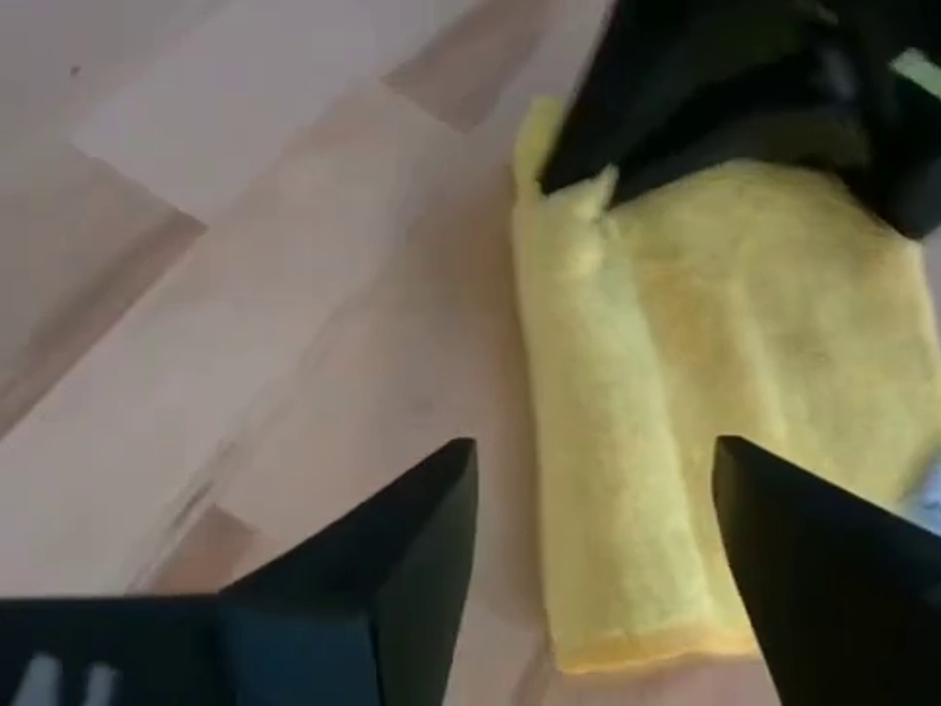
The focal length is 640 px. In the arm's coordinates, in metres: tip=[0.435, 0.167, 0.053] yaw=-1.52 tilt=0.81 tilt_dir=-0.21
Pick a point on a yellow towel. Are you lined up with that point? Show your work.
Yellow towel: at (724, 304)
Spot straight below the gripper: (511, 519)
Error right in the picture: about 0.060 m
Error up in the picture: about 0.063 m
Picture right, in the arm's axes = (cos(yaw), sin(yaw)) = (cos(-1.52), sin(-1.52)) = (0.051, -0.999)
Picture up, in the arm's axes = (-sin(yaw), cos(yaw)) = (0.999, 0.051)
Move = error right * picture right + error up * picture up = 0.060 * (0.051, -0.999) + 0.063 * (0.999, 0.051) = (0.066, -0.057) m
Target = tip + move = (0.435, 0.167) + (0.066, -0.057) = (0.501, 0.110) m
Length of the move = sqrt(0.066^2 + (-0.057)^2) = 0.087 m
Lined up (within 0.02 m)? 0.087 >= 0.02, so no
